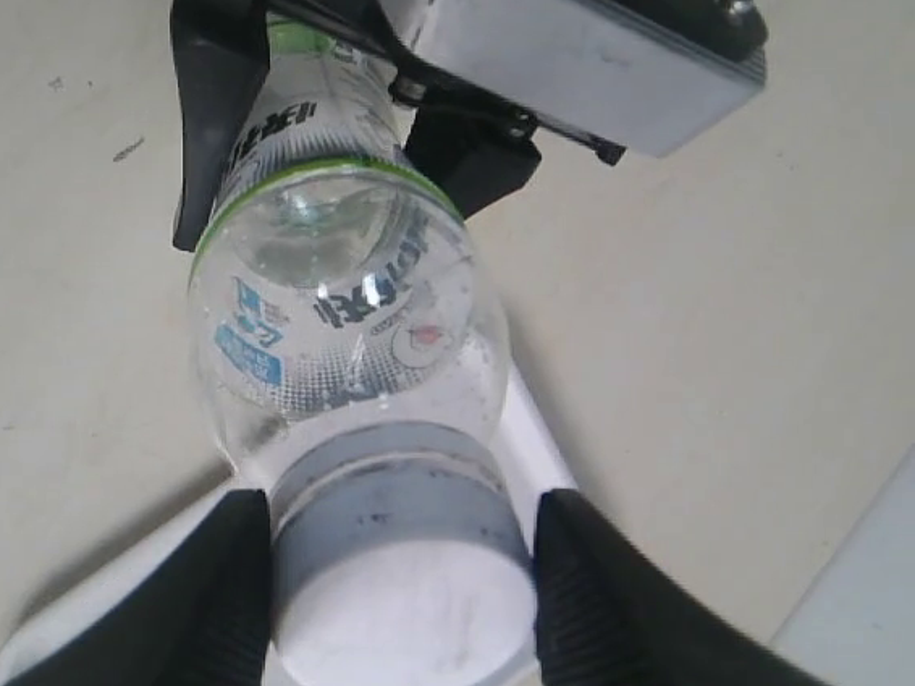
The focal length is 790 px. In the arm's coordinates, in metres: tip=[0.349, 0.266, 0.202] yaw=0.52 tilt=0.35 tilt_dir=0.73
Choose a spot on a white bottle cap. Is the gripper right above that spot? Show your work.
White bottle cap: pixel (401, 604)
Going straight down, the gripper lands at: (204, 258)
Error right in the picture ≈ -0.009 m (as if seen from straight overhead; perspective puts the point's pixel right of the landing spot)
Error up in the picture ≈ 0.008 m (as if seen from straight overhead; perspective puts the point's pixel below the landing spot)
Picture right, in the arm's axes = (cos(yaw), sin(yaw)) = (cos(0.52), sin(0.52)) = (0.868, 0.497)
Picture up, in the arm's axes = (-sin(yaw), cos(yaw)) = (-0.497, 0.868)
Move = error right · picture right + error up · picture up = -0.009 · (0.868, 0.497) + 0.008 · (-0.497, 0.868) = (-0.012, 0.002) m
Goal = tip + move = (0.349, 0.266) + (-0.012, 0.002) = (0.337, 0.268) m
Distance to move = √((-0.012)² + 0.002²) = 0.012 m
Lined up (within 0.02 m)? 0.012 < 0.02, so yes
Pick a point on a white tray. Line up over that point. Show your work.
White tray: pixel (62, 622)
Going straight down, the gripper lands at: (204, 258)
Error right in the picture ≈ -0.064 m
Error up in the picture ≈ -0.149 m
Picture right, in the arm's axes = (cos(yaw), sin(yaw)) = (cos(0.52), sin(0.52)) = (0.868, 0.497)
Picture up, in the arm's axes = (-sin(yaw), cos(yaw)) = (-0.497, 0.868)
Move = error right · picture right + error up · picture up = -0.064 · (0.868, 0.497) + (-0.149) · (-0.497, 0.868) = (0.019, -0.161) m
Goal = tip + move = (0.349, 0.266) + (0.019, -0.161) = (0.368, 0.105) m
Distance to move = √(0.019² + (-0.161)²) = 0.162 m
Lined up before the move (within 0.02 m)? 0.162 ≥ 0.02, so no
